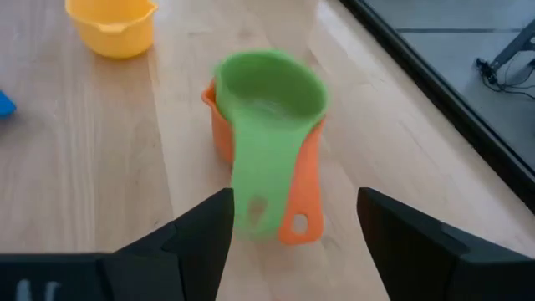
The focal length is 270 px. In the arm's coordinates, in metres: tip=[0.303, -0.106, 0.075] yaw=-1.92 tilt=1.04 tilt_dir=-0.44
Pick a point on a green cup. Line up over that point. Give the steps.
Green cup: pixel (267, 93)
Spot straight below the gripper: (264, 262)
Gap right in the picture: about -0.004 m
Gap up in the picture: about 0.123 m
Picture right, in the arm's axes = (cos(yaw), sin(yaw)) = (cos(-1.92), sin(-1.92)) = (-0.342, -0.940)
Picture up, in the arm's axes = (-sin(yaw), cos(yaw)) = (0.940, -0.342)
Move = gap right * picture right + gap up * picture up = -0.004 * (-0.342, -0.940) + 0.123 * (0.940, -0.342) = (0.117, -0.038) m
New position = tip + move = (0.303, -0.106) + (0.117, -0.038) = (0.420, -0.144) m
Length of the move = sqrt(0.117^2 + (-0.038)^2) = 0.123 m
Already lined up (within 0.02 m)? 0.123 >= 0.02, so no
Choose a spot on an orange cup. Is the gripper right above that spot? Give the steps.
Orange cup: pixel (297, 210)
Spot straight below the gripper: (264, 262)
Gap right in the picture: about 0.011 m
Gap up in the picture: about 0.016 m
Picture right, in the arm's axes = (cos(yaw), sin(yaw)) = (cos(-1.92), sin(-1.92)) = (-0.342, -0.940)
Picture up, in the arm's axes = (-sin(yaw), cos(yaw)) = (0.940, -0.342)
Move = gap right * picture right + gap up * picture up = 0.011 * (-0.342, -0.940) + 0.016 * (0.940, -0.342) = (0.011, -0.016) m
New position = tip + move = (0.303, -0.106) + (0.011, -0.016) = (0.314, -0.122) m
Length of the move = sqrt(0.011^2 + (-0.016)^2) = 0.019 m
Lined up (within 0.02 m)? 0.019 < 0.02, so yes
